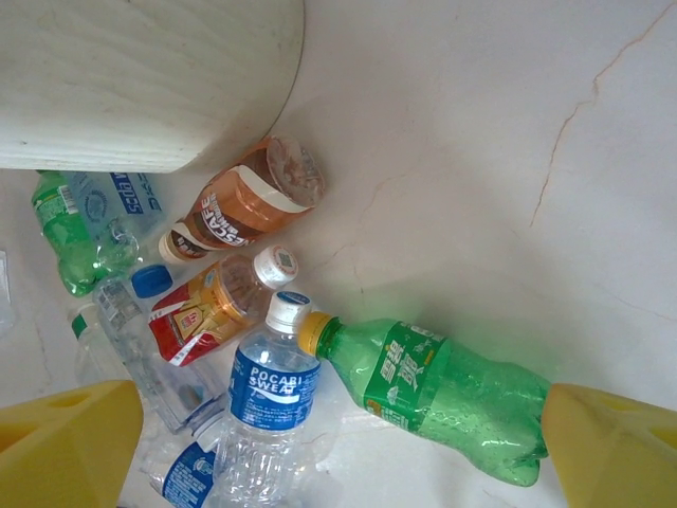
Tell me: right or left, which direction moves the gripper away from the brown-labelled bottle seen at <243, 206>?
right
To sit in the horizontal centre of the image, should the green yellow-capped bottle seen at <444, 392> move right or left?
left
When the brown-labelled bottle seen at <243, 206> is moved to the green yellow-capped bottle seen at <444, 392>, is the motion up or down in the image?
down
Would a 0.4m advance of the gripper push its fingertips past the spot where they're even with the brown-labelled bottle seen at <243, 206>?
yes
